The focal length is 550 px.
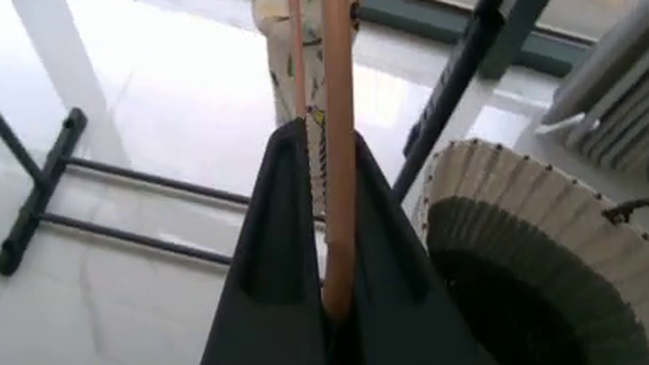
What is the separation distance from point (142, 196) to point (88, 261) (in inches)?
6.47

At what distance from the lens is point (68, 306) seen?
3.247 ft

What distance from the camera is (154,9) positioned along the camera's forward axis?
128.2 centimetres

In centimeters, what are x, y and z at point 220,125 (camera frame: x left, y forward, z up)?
(22.8, 117.1, 12.6)

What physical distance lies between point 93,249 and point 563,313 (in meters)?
0.866

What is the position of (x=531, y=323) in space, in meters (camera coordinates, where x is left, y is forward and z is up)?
(-0.365, 1.033, -0.249)

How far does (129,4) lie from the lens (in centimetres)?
128.3

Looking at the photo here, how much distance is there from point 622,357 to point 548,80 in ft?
2.443

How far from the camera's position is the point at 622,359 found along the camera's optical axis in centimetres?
90.4

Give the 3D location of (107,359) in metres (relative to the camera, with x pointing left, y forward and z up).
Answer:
(0.393, 0.967, -0.318)

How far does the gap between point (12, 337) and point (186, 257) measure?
1.125 feet

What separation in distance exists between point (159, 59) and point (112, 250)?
1.497 ft

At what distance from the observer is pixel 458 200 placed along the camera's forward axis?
0.934 meters

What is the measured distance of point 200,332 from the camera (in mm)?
1014

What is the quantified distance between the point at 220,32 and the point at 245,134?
0.927 feet

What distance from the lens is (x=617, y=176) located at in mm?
1321

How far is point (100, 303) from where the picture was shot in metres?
1.003

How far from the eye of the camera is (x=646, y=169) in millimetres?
1332
